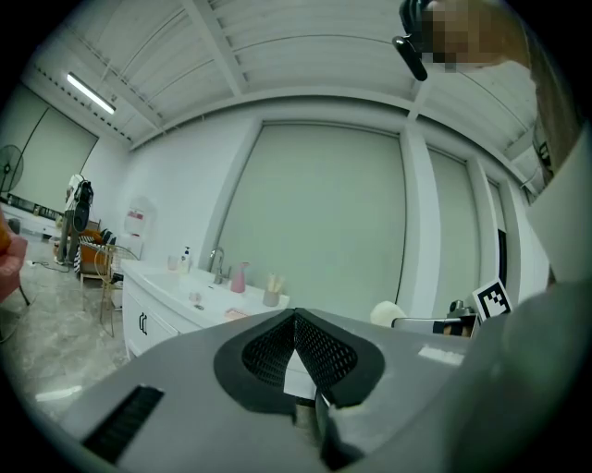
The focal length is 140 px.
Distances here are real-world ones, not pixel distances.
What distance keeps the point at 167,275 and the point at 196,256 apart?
0.974 ft

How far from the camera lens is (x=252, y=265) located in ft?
3.603

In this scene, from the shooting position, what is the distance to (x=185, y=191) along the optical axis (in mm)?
1203

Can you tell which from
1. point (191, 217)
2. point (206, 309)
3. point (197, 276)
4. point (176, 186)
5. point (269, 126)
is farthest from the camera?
point (269, 126)

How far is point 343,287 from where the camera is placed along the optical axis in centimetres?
98.9

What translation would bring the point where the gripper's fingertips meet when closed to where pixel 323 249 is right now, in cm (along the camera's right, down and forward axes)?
(20.2, 5.1, 95.4)

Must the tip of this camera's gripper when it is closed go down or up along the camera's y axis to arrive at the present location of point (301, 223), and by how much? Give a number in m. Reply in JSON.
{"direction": "up", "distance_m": 0.163}

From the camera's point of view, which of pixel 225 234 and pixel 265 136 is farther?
pixel 265 136

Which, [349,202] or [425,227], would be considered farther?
[349,202]

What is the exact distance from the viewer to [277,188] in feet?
4.013

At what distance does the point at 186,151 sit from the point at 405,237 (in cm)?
266.6

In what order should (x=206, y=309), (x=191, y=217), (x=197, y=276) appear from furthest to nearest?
(x=191, y=217) > (x=197, y=276) > (x=206, y=309)

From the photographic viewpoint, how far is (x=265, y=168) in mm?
1296

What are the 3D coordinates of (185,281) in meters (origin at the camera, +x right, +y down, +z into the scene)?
(-0.802, 0.327, 0.832)

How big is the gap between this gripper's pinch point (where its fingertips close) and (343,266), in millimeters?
994

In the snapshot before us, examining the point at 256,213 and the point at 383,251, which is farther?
the point at 256,213

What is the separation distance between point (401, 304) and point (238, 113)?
2677 mm

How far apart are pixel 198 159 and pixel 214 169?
1.280ft

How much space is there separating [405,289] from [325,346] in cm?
117.7

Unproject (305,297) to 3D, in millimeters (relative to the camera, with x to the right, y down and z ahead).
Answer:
(72, 460, 1004)

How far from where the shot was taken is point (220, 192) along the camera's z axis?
3.661 feet

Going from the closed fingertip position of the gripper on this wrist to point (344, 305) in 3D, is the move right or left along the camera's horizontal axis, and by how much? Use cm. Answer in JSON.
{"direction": "right", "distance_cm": 35.8}

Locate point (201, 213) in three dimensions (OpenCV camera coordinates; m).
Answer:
(-0.843, -0.202, 1.093)

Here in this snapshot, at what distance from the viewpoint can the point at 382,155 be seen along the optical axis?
1.173 m

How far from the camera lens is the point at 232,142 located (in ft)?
4.051

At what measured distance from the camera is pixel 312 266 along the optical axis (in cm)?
104.7

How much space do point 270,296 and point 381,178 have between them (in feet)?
4.414
